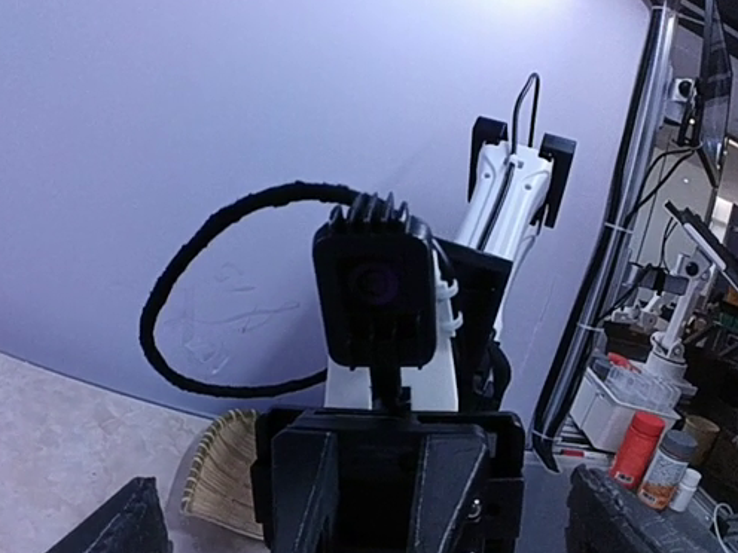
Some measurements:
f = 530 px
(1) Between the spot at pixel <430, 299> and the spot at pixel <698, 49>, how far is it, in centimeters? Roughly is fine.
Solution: Roughly 75 centimeters.
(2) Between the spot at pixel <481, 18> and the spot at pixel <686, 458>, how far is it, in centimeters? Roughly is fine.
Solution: Roughly 65 centimeters.
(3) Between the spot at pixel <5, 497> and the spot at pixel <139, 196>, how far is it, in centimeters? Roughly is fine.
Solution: Roughly 40 centimeters.
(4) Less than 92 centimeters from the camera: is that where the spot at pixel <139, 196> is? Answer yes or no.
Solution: yes
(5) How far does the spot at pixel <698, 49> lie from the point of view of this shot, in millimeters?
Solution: Somewhere near 627 millimeters.
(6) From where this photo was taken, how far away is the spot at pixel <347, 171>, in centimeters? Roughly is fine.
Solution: Close to 64 centimeters.
